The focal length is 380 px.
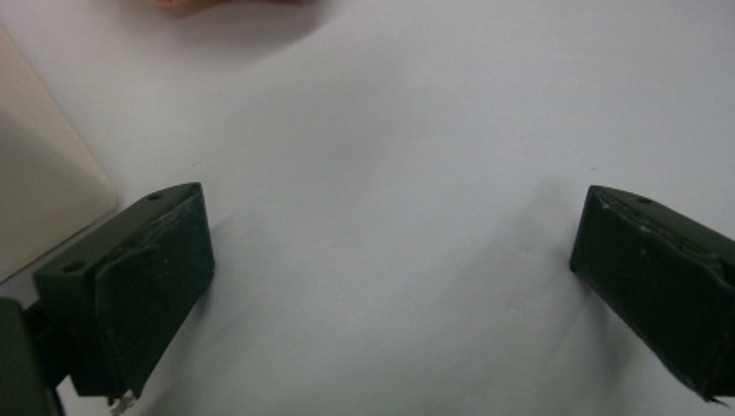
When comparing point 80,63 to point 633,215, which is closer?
point 633,215

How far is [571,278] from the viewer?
0.312ft

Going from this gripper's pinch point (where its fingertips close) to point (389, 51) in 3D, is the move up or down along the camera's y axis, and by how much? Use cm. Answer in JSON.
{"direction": "up", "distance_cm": 5.4}

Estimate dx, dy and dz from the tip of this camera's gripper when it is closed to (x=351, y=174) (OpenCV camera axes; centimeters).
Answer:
(-1.5, -1.1, -0.7)

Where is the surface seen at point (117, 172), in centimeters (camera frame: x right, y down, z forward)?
(-6.9, -1.0, 10.3)

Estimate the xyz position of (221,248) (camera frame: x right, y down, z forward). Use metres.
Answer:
(-0.037, 0.010, 0.095)

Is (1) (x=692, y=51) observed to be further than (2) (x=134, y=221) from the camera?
Yes

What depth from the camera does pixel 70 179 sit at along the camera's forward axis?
0.09 meters

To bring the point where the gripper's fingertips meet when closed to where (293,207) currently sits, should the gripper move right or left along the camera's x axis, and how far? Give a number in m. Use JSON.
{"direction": "left", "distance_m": 0.030}

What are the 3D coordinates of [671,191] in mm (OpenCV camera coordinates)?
(87, -5, 106)

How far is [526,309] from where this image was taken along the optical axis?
0.09 m

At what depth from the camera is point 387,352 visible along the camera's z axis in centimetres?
8.7

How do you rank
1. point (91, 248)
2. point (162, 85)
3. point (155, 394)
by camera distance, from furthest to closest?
point (162, 85), point (155, 394), point (91, 248)

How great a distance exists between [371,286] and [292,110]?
0.06 metres

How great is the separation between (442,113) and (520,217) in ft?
0.13

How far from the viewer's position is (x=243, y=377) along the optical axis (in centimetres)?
8.4

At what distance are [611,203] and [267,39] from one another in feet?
0.36

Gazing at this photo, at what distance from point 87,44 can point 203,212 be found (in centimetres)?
8.6

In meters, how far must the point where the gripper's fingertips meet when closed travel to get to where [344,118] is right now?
0.03

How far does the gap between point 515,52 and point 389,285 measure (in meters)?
0.09

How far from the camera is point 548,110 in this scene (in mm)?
116

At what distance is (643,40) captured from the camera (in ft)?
0.43

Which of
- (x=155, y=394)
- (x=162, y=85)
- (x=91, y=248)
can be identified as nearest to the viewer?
(x=91, y=248)

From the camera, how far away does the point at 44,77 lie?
11.5 cm

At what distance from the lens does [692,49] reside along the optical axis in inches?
5.08

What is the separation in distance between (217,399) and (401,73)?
10.3cm

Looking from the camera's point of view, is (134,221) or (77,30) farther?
(77,30)
